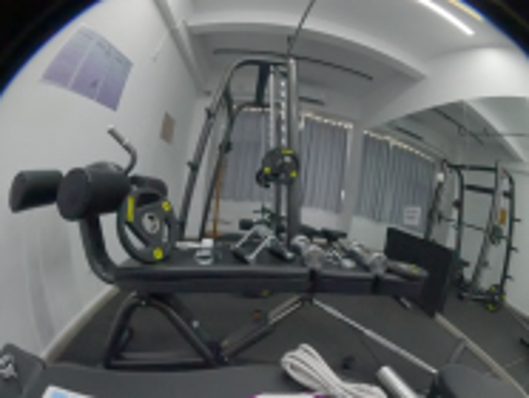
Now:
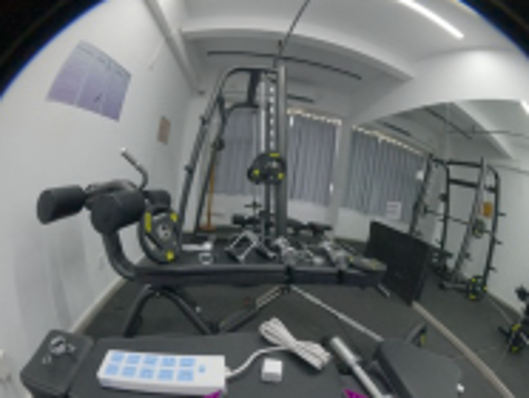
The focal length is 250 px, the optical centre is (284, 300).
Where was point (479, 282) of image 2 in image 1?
[497, 292]
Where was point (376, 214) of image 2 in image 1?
[391, 222]
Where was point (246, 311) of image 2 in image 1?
[256, 327]
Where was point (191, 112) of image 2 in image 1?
[197, 111]
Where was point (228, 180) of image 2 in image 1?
[236, 185]
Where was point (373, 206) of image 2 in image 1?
[386, 214]
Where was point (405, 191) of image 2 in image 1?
[417, 199]
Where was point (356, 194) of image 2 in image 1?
[368, 202]
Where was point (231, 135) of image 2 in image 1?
[239, 137]
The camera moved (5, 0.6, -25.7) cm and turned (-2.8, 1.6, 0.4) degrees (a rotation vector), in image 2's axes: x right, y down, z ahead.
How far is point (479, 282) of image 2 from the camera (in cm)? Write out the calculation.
Same point in image 1: (497, 292)
Lens distortion: too large to triangulate
Estimated depth ≈ 303.7 cm
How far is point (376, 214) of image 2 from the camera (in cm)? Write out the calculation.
Same point in image 1: (391, 222)
Lens distortion: too large to triangulate
Estimated depth ≈ 495.9 cm
